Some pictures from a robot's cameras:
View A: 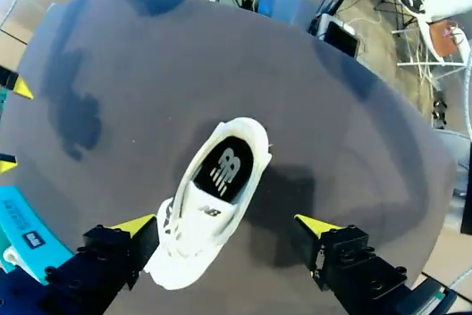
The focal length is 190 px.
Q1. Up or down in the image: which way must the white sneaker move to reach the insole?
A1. Up.

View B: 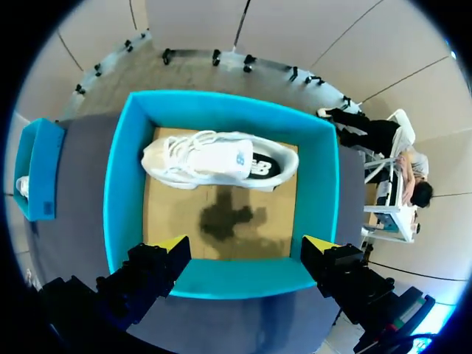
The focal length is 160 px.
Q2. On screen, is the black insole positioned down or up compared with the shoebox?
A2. Up.

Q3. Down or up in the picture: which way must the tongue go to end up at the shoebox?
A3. Down.

